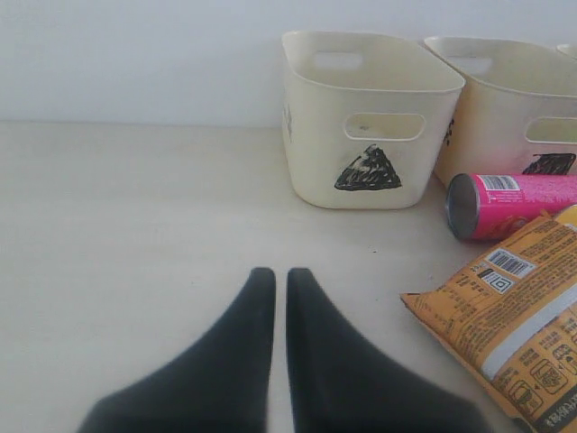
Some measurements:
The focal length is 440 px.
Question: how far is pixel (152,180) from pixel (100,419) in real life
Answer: 50.2 cm

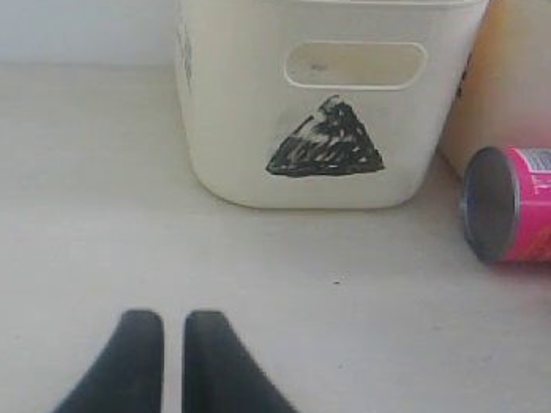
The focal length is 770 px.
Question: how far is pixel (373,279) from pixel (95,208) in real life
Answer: 17.5 cm

